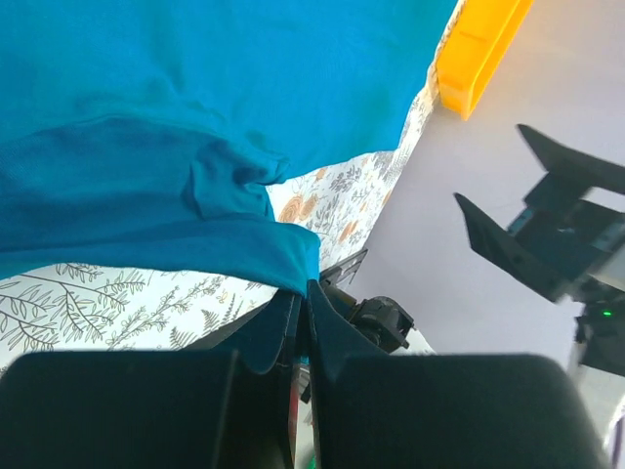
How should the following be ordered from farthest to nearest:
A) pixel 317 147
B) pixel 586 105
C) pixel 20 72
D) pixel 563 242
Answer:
pixel 586 105, pixel 563 242, pixel 317 147, pixel 20 72

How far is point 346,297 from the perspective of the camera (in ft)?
1.934

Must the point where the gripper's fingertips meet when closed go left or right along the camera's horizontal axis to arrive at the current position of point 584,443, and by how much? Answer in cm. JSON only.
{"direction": "right", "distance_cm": 2.2}

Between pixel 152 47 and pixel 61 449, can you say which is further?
pixel 152 47

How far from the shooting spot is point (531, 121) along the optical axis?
0.721 m

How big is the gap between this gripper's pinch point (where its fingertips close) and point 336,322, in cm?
5.6

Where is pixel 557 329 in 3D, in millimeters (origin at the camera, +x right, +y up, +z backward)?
(494, -180, -742)

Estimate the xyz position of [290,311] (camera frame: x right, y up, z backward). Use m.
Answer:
(-0.004, -0.020, -0.103)

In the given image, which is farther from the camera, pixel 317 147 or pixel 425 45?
pixel 425 45

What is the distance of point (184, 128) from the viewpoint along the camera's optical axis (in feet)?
0.535

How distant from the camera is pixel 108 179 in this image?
147 millimetres

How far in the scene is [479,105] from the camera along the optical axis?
2.451 feet

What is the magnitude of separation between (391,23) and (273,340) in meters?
0.320

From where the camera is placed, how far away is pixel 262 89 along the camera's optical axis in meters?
0.206

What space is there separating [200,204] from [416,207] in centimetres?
67.5

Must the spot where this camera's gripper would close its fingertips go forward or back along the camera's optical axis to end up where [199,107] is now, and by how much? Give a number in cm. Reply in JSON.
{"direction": "forward", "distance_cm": 1.9}

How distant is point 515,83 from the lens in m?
0.723

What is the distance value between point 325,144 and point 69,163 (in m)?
0.225

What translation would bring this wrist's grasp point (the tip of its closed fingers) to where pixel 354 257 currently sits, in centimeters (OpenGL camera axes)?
(10.1, -2.1, -62.8)

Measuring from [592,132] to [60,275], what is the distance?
2.786 ft

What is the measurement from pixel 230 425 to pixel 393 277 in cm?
84.9

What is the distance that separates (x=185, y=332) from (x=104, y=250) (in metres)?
0.145

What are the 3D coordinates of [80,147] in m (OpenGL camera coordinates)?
(-0.076, 0.031, -0.129)

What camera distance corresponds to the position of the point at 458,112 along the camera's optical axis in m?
0.746

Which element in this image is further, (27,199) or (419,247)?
(419,247)

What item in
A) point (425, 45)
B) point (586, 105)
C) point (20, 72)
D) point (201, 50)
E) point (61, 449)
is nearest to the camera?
point (61, 449)

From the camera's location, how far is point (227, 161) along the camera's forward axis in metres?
0.201
